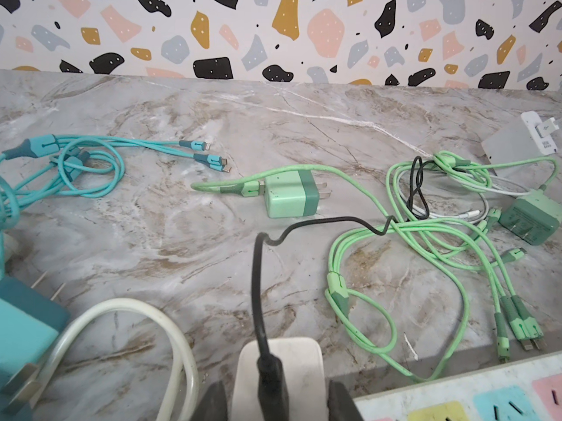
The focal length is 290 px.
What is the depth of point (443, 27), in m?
0.46
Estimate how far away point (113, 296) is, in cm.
20.9
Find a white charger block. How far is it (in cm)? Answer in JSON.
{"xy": [516, 142], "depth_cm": 32.8}
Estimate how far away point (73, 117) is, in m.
0.33
